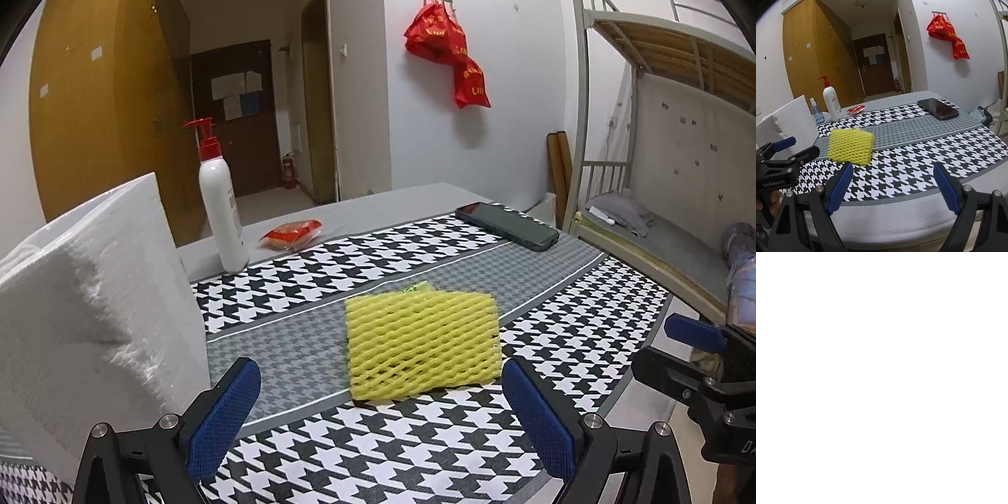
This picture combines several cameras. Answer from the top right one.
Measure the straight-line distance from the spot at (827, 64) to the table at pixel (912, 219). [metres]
I'd say 1.930 m.
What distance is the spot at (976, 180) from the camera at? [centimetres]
Close to 12.7 cm.
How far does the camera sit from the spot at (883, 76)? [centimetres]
About 368.9 cm.
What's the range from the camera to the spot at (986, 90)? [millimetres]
It's roughly 1212 mm from the lens.
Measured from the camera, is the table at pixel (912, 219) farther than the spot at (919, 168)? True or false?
false
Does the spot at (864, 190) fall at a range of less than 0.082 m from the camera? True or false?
false
